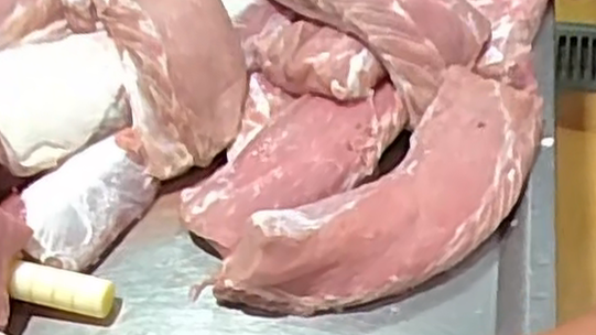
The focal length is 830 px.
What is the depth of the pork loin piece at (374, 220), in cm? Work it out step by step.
Endpoints: (231, 305), (534, 81)
Physical span ≈ 35.6 cm
Span in pixels = √((534 - 231)² + (305 - 81)²) = 377 px
Distance from the camera = focal length · physical span / span in pixels = 830 · 35.6 / 377 = 78.4 cm
